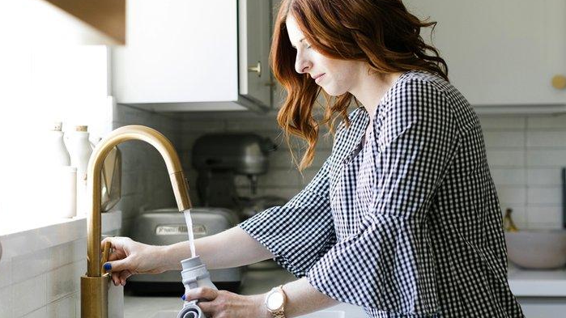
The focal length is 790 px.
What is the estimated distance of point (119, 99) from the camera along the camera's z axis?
2008 mm

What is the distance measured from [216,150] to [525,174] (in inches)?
45.1

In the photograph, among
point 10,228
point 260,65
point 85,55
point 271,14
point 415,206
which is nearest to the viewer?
point 415,206

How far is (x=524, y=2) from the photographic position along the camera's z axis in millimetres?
2621

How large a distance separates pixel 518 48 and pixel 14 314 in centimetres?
191

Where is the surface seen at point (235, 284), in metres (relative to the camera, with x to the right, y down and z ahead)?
(-0.12, 0.32, 2.00)

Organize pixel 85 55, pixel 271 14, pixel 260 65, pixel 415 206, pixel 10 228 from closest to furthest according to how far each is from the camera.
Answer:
pixel 415 206 → pixel 10 228 → pixel 85 55 → pixel 260 65 → pixel 271 14

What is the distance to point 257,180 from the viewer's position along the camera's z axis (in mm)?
2947

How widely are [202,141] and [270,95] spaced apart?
325 millimetres

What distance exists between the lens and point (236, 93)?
2.03 m

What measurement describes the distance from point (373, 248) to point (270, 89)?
4.99 ft

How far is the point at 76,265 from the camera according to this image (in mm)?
1613

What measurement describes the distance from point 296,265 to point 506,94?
1312mm

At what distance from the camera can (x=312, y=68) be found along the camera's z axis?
145 cm

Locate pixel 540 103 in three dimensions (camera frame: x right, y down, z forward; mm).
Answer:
(843, -180, 2629)

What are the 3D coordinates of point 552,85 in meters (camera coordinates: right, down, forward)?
(0.88, -0.24, 2.61)

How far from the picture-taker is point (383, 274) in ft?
3.82

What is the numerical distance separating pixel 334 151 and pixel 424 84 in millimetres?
426

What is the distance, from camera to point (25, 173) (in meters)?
1.63

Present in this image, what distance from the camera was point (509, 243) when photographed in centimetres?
262

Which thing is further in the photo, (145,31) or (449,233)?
(145,31)

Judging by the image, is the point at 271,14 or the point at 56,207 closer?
the point at 56,207

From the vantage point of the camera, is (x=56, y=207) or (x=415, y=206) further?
(x=56, y=207)
